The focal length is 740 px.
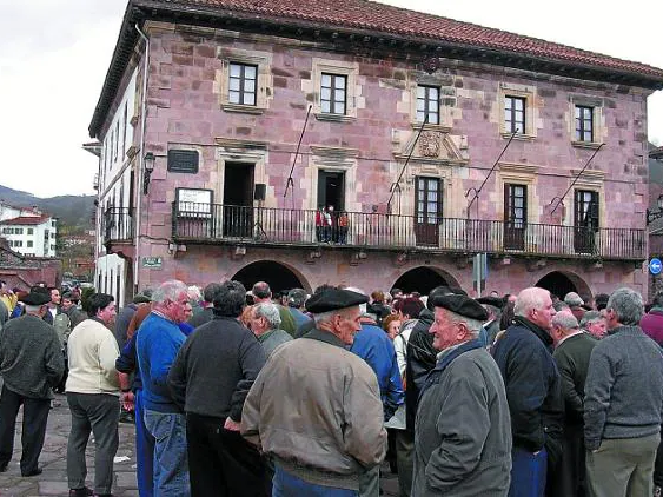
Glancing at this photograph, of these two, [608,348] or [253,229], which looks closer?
[608,348]

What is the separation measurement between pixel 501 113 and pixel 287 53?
6672 mm

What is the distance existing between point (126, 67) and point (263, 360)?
19.3m

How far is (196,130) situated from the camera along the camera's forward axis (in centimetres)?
1904

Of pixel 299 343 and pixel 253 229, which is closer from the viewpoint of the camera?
pixel 299 343

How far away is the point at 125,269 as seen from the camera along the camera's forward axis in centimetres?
2200

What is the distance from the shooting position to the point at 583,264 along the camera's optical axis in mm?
22410

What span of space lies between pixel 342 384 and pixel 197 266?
15344 millimetres

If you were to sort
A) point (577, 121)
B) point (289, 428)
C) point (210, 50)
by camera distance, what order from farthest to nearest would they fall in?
point (577, 121)
point (210, 50)
point (289, 428)

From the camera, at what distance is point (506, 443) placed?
3.91m

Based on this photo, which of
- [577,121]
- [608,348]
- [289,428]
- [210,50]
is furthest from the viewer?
[577,121]

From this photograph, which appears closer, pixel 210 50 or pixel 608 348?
pixel 608 348

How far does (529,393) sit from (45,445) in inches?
269

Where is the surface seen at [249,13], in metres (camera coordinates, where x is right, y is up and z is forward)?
(-2.11, 6.00, 18.96)

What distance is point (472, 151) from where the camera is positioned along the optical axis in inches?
853

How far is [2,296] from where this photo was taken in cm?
1459

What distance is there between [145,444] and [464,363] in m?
3.70

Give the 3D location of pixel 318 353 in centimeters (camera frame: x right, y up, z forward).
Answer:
(-7, -57, 398)

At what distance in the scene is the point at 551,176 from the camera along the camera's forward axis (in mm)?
22500

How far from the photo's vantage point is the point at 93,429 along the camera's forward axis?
7.10m

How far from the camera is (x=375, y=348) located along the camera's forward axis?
6285 mm

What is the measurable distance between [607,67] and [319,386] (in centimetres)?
2148

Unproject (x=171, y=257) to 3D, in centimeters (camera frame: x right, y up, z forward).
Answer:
(-402, -22, 1864)
